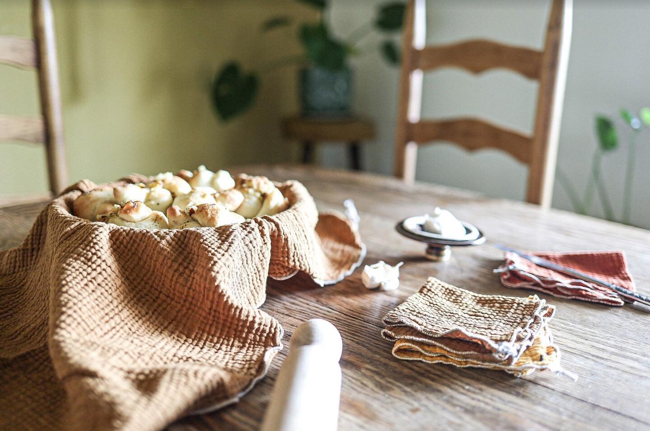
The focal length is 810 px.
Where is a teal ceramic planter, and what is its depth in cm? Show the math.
Position in the image: (325, 92)
Edges: (299, 88), (350, 96)
Apparent span = √((350 − 299)² + (96 − 88)²) = 52 px
Physical span ≈ 16.2 cm
Distance from the camera = focal length × physical span ÷ apparent span = 810 × 16.2 ÷ 52 = 252.3 cm
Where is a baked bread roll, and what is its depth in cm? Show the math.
Position in the image: (184, 200)
Edges: (73, 206), (283, 196)
Apparent span = √((283 − 73)² + (206 − 196)²) = 210 px
Physical span ≈ 23.0 cm
Distance from the camera = focal length × physical span ÷ apparent span = 810 × 23.0 ÷ 210 = 88.7 cm
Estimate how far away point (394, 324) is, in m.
0.829
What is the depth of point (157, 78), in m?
2.408
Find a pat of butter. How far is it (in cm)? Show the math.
Position in the image: (444, 224)
Edges: (424, 216), (465, 233)
Apparent span = √((465 − 424)² + (233 − 216)²) = 44 px
Physical span ≈ 5.5 cm
Distance from the camera = focal length × physical span ÷ apparent span = 810 × 5.5 ÷ 44 = 101.2 cm
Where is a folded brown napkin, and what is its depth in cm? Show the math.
Position in the image: (474, 330)
Edges: (384, 318), (552, 339)
Apparent span = √((552 − 384)² + (339 − 318)²) = 169 px
Physical span ≈ 16.8 cm
Distance from the camera = focal length × physical span ÷ apparent span = 810 × 16.8 ÷ 169 = 80.5 cm
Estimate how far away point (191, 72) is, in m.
2.520
